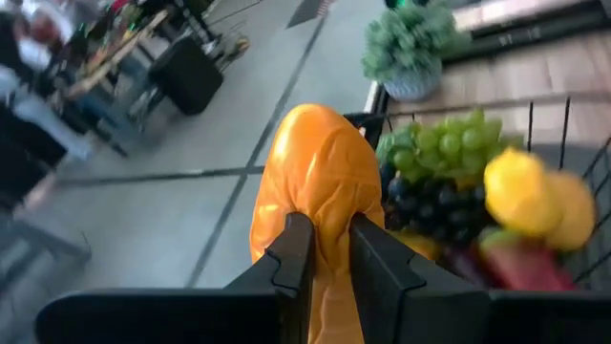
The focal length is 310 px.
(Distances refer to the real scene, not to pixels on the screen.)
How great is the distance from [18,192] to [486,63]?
13.781ft

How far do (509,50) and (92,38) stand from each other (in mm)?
3523

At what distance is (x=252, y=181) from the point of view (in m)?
2.089

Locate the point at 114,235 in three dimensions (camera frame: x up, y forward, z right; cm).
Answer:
(-48.7, 246.6, -155.6)

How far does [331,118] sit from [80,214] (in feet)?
12.024

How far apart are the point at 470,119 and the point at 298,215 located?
23.6cm

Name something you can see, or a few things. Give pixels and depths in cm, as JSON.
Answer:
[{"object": "bushy grey-green plant", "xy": [410, 48], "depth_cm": 43.5}]

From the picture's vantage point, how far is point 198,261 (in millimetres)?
1826

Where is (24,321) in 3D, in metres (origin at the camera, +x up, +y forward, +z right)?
(-1.004, 2.103, -1.941)

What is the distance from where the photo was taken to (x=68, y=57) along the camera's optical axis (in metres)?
2.729

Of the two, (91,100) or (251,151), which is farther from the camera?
(91,100)

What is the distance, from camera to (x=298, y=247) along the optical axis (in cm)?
7.7

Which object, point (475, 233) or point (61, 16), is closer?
point (475, 233)

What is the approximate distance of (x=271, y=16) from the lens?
4.263 m

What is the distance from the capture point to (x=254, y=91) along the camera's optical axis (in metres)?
3.017

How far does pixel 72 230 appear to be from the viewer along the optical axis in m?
2.861

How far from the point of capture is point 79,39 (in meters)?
2.801

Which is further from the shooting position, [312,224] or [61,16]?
[61,16]
